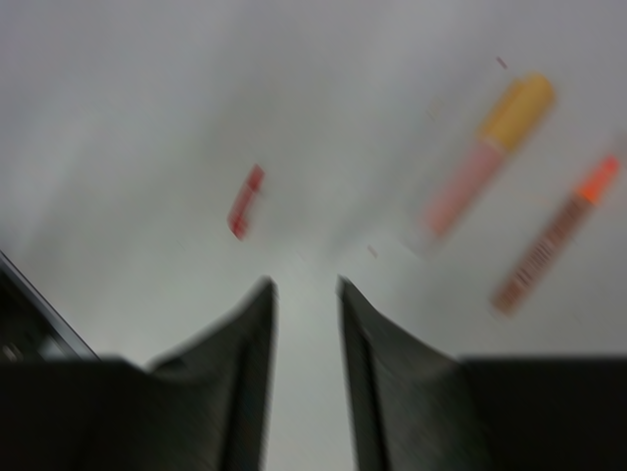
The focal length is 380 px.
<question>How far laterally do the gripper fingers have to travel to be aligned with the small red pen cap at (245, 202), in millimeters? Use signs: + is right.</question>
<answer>-45</answer>
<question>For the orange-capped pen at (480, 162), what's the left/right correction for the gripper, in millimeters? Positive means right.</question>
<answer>+97</answer>
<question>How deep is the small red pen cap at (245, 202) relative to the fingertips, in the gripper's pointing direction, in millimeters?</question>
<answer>117</answer>
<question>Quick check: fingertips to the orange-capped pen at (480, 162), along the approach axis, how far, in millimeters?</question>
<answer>89</answer>
